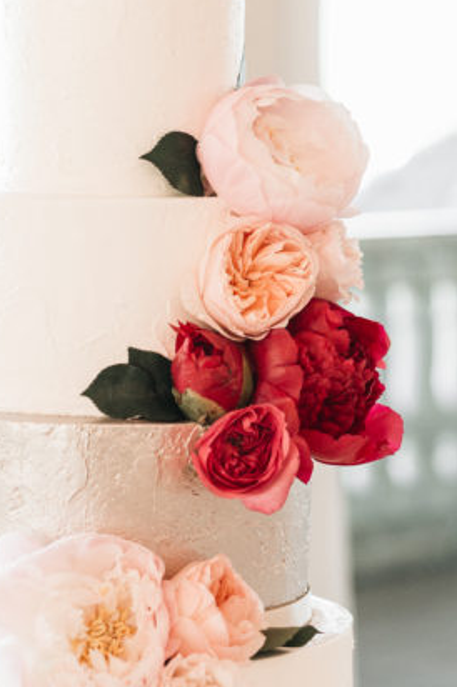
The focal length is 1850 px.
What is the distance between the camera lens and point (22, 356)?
1.30 m

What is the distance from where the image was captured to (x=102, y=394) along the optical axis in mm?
1253

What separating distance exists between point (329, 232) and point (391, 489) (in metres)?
4.09

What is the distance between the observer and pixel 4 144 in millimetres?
1351

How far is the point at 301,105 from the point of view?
49.4 inches

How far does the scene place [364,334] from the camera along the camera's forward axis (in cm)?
123

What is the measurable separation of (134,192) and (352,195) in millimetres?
155

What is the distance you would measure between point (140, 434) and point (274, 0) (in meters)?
2.06

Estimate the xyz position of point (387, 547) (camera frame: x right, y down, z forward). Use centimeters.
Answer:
(45, 57, 525)

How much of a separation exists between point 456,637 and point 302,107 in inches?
143

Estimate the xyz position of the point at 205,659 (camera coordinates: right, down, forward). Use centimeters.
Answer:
(-1, 19, 114)

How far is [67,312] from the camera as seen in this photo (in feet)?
4.20

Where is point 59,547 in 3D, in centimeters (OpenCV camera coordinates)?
(-10, 13, 115)

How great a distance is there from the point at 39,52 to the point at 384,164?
4333 mm

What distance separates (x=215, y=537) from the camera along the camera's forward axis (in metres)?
1.25

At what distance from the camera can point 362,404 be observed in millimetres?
1213

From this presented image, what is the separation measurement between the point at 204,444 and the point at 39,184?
270mm

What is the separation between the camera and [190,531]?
124 cm
